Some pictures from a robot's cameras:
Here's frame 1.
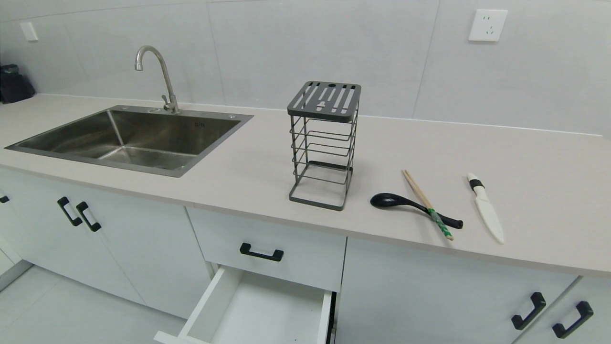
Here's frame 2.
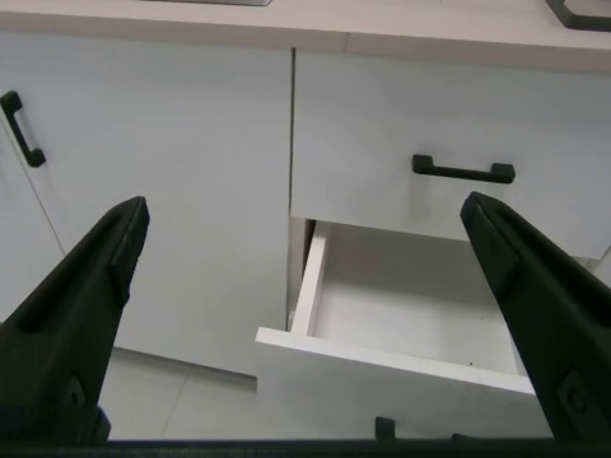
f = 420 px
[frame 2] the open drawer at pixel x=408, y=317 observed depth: 653 mm.
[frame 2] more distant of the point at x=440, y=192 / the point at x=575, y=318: The point at x=440, y=192.
